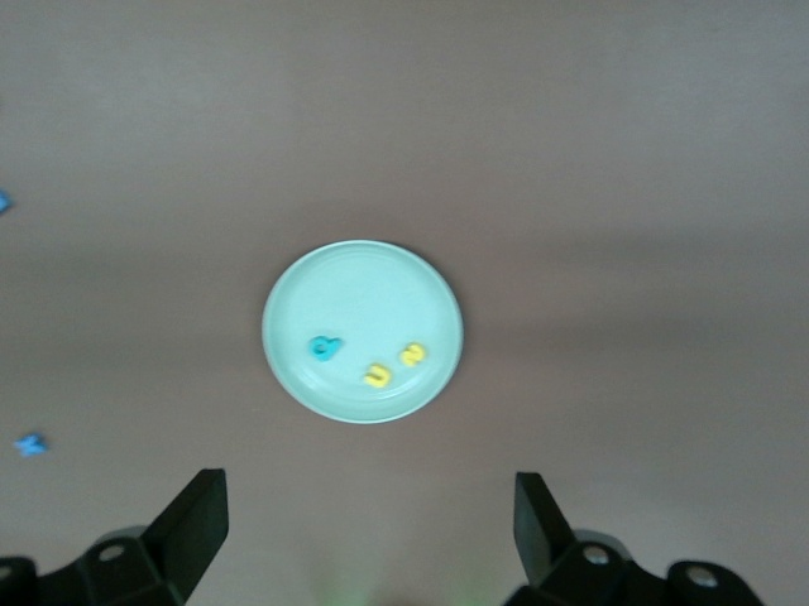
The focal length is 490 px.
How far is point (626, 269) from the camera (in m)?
0.490
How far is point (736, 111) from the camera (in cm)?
44.3
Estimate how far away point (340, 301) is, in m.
0.504
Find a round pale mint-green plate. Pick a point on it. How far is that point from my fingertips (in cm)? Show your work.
Where the fingertips would meet: at (375, 482), depth ≈ 16.4 cm
Round pale mint-green plate: at (363, 327), depth ≈ 51.3 cm
Ahead = object depth - fingertip depth = 51.3 - 16.4 = 34.9 cm
Right of the fingertips ≈ -3.5 cm
Down from the fingertips ≈ -3.6 cm
Straight-line distance = √(ahead² + right² + down²) = √(34.9² + (-3.5)² + (-3.6)²) = 35.3 cm
